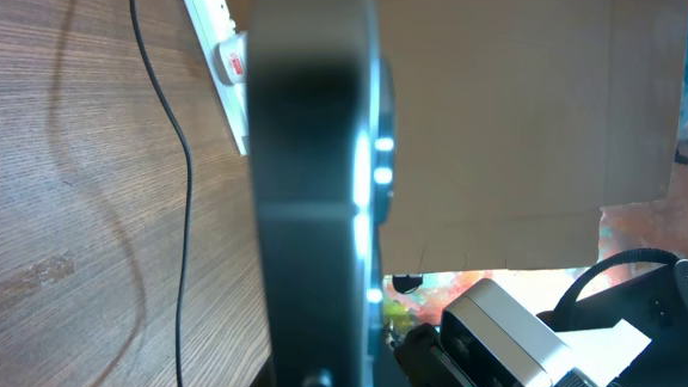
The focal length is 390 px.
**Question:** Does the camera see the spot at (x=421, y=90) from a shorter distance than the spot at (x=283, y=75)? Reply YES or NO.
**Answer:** NO.

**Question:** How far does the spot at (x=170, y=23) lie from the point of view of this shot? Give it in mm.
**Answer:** Estimated at 378 millimeters.

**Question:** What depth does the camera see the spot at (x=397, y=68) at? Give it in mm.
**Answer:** Close to 871 millimeters.

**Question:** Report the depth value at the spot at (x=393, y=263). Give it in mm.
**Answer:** It's roughly 1024 millimeters from the lens.

